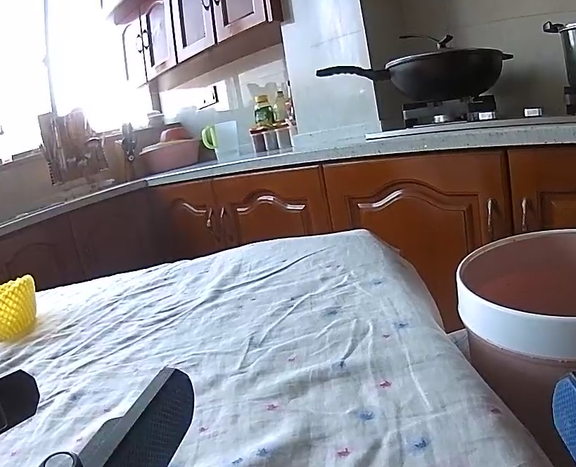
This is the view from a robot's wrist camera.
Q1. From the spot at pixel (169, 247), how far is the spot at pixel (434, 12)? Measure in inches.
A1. Roughly 50 inches in a straight line.

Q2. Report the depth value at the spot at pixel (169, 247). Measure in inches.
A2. Roughly 65 inches from the viewpoint.

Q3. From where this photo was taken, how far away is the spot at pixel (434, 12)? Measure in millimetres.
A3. 1234 millimetres, roughly.

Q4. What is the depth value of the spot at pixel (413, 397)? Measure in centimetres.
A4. 22 centimetres, roughly.

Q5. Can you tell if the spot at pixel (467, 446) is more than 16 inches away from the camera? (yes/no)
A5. No.

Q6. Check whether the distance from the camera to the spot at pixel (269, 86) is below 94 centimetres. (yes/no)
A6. No.

